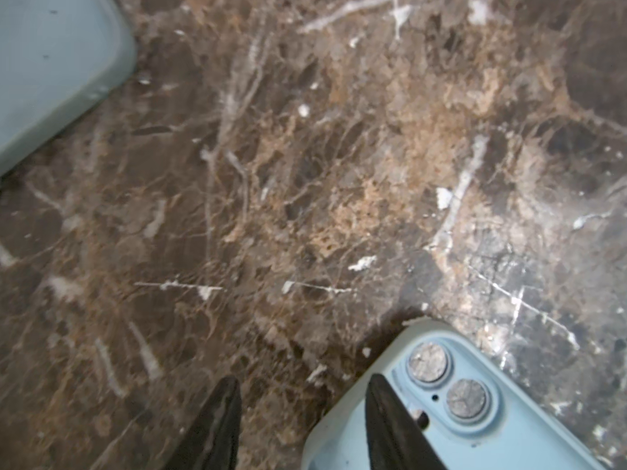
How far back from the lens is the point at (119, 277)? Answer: It's roughly 11 centimetres from the lens.
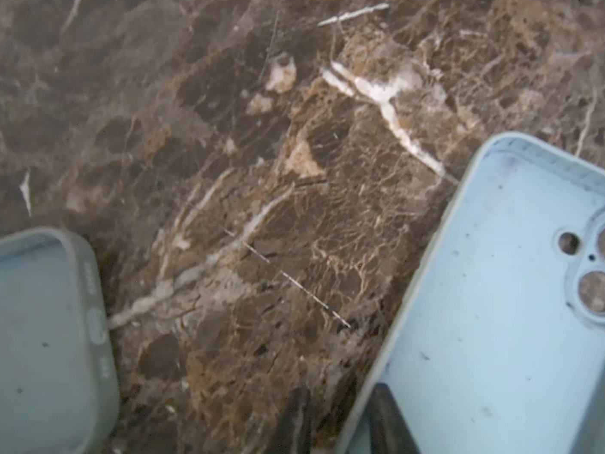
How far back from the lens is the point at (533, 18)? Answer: It's roughly 11 centimetres from the lens.
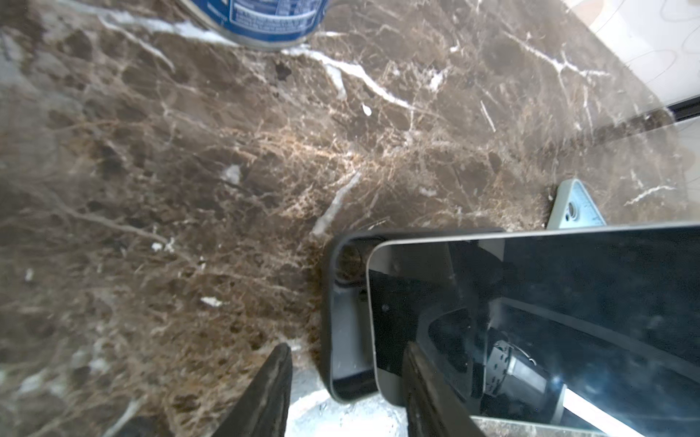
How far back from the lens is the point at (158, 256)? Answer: It's roughly 9 centimetres from the lens.
